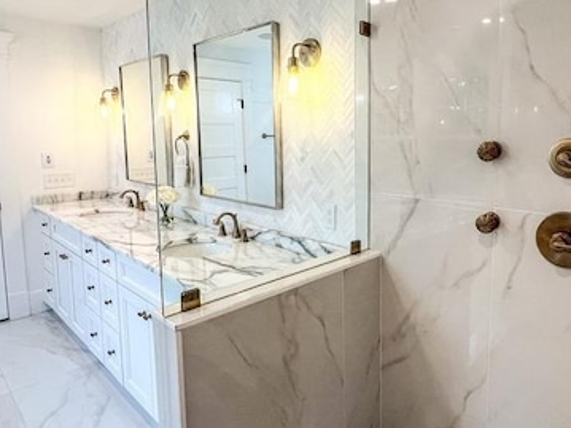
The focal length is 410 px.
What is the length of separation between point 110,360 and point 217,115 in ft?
5.47

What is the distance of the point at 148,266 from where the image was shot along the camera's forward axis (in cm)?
212

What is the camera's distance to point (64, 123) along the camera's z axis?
405cm

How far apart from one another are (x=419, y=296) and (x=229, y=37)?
1593 millimetres

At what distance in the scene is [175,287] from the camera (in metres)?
1.39

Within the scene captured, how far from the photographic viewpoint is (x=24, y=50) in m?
3.76

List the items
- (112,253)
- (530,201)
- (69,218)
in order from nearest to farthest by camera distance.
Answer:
(530,201) < (112,253) < (69,218)

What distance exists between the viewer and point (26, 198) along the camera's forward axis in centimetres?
395

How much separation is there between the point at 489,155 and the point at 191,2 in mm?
1659

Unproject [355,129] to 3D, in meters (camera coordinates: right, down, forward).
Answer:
(0.32, -0.38, 1.75)

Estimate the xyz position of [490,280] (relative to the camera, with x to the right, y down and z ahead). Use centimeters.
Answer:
(72, 23, 136)

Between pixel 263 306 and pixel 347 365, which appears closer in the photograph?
pixel 263 306

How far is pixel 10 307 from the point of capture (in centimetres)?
399

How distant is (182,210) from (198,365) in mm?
1091

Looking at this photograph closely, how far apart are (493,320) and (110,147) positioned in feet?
12.5

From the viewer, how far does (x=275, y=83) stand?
6.76ft

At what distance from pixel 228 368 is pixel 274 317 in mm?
198

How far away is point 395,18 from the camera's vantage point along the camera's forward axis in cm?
151

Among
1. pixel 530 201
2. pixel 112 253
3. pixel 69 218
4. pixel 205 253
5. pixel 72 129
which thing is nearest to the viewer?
pixel 530 201

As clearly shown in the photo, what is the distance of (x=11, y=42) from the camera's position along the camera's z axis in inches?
145

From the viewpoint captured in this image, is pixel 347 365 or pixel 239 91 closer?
pixel 347 365

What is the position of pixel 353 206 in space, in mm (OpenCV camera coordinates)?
(320, -42, 1818)

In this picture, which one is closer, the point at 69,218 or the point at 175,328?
the point at 175,328
